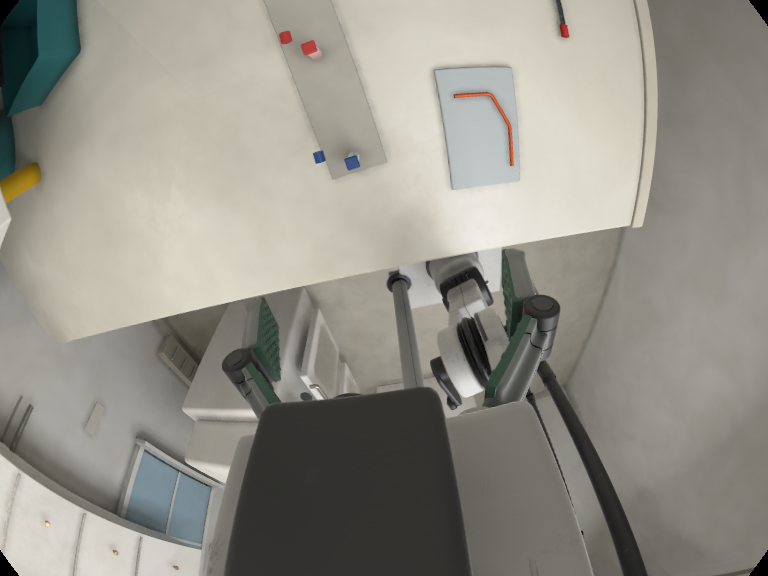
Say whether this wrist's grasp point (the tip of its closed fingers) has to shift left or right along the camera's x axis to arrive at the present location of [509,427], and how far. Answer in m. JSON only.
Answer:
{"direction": "right", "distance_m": 0.027}

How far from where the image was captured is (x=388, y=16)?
0.291 m

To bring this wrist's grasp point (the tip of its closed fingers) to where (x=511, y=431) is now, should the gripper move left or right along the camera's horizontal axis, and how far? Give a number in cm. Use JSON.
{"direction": "right", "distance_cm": 2.7}

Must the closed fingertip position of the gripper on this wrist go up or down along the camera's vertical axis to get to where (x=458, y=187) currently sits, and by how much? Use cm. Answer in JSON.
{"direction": "up", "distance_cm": 18.3}

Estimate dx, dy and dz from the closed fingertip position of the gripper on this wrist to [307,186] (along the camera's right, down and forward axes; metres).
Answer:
(-0.136, -0.183, 0.307)

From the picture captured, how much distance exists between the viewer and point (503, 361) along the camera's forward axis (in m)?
0.083

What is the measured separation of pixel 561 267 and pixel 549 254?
0.614 ft

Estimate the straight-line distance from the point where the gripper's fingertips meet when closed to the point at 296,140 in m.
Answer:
0.387

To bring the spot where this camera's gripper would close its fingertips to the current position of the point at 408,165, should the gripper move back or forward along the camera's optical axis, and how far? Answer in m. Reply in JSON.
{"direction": "forward", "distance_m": 0.295}

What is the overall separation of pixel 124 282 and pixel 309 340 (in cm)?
97.5

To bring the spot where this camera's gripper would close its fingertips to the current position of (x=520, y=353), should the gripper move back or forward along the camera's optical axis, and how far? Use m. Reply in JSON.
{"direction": "back", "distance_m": 0.075}

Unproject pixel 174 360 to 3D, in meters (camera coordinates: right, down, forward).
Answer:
(-1.735, 0.601, 1.815)

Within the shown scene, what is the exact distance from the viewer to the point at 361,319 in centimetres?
192.5

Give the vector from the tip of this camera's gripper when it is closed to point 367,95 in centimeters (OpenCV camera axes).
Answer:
(-2.6, -31.0, 21.7)

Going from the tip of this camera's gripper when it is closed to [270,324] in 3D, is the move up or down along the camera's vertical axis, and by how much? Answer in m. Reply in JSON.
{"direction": "down", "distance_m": 0.019}

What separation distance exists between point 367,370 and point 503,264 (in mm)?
2270

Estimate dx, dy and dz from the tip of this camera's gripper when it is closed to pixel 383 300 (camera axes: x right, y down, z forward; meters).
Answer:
(-0.003, 0.080, 1.672)

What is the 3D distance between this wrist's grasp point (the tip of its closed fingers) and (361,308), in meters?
1.717

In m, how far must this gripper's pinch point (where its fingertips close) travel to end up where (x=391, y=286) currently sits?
0.835

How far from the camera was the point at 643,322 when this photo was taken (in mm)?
1437
